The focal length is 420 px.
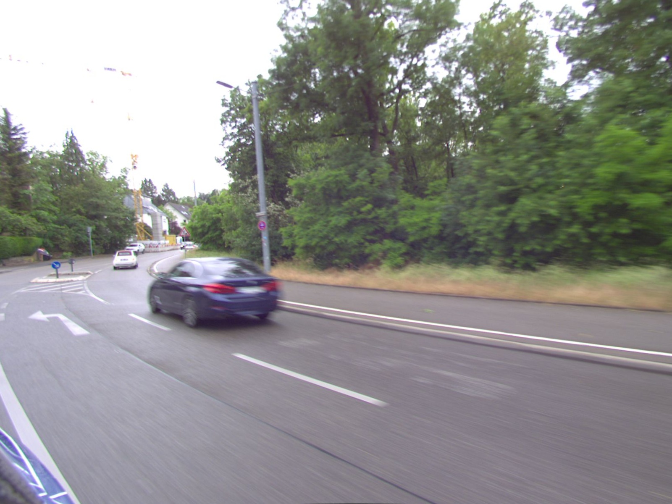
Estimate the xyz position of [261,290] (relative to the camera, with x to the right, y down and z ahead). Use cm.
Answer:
(-137, 70, 783)

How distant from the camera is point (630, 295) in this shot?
830cm

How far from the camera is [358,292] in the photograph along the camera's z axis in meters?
12.9

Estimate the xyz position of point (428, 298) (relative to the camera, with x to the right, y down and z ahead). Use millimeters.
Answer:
(2458, 1194, 11034)

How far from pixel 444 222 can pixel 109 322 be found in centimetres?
1221

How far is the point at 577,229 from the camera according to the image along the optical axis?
36.4 feet

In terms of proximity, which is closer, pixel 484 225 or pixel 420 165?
pixel 484 225

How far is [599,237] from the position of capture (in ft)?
40.4

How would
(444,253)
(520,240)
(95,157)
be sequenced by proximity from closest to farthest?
(520,240) → (444,253) → (95,157)

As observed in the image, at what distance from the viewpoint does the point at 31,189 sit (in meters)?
60.0

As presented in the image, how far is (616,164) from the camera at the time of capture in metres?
10.7

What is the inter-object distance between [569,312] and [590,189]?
511cm

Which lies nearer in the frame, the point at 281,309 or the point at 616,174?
the point at 281,309

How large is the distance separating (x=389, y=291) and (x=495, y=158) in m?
6.12

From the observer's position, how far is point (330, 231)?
19902mm

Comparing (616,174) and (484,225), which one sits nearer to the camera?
(616,174)

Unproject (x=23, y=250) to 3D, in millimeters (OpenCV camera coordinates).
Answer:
(-30512, -143, 42556)

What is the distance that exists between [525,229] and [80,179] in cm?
6368

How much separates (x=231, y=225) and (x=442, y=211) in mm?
21963

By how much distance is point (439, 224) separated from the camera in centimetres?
1834

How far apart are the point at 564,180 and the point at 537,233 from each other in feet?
5.76

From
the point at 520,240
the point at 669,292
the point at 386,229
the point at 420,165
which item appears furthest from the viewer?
the point at 420,165

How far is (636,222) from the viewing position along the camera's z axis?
11.3 meters
